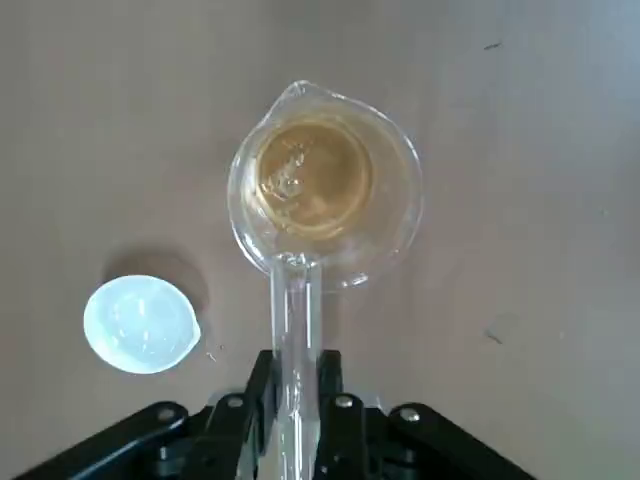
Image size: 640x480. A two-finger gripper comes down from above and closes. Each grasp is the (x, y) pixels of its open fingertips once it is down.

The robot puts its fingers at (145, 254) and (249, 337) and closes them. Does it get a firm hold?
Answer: No

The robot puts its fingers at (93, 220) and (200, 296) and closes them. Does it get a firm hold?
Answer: No

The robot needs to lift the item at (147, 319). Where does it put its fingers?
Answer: [[84, 279], [209, 344]]

